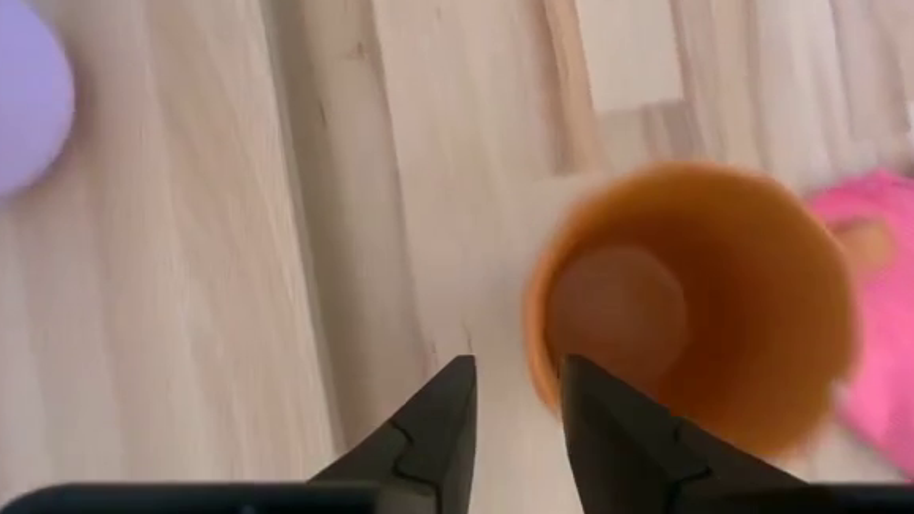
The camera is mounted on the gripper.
Gripper aimed at the orange mug, within 4 centimeters? Answer yes or no.
No
How far does the arm still need to advance before the fingertips are even with the orange mug? Roughly is fine.
11 centimeters
